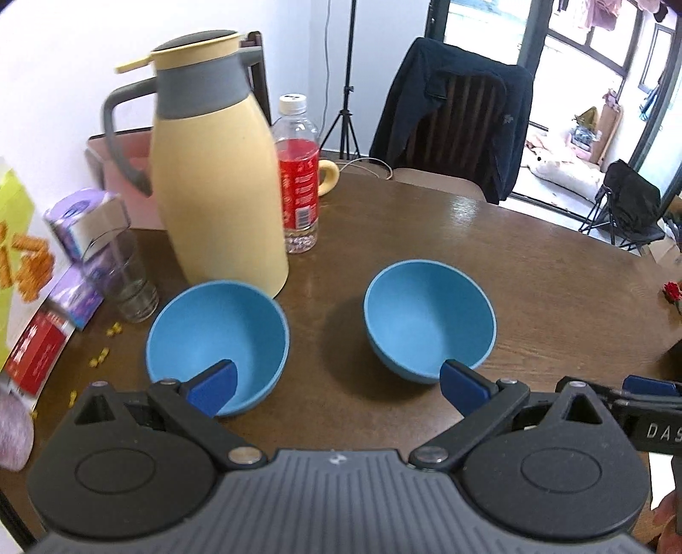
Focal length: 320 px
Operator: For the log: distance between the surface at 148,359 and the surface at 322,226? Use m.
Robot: 0.331 m
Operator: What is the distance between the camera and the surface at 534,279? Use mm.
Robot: Looks like 462 mm.
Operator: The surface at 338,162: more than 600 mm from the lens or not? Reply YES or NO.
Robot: YES.
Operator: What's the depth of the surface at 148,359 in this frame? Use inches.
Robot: It's about 10.5 in away.
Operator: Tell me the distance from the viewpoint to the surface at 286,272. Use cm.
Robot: Somewhere near 42.0 cm.
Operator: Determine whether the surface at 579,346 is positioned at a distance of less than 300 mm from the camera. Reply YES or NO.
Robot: NO.
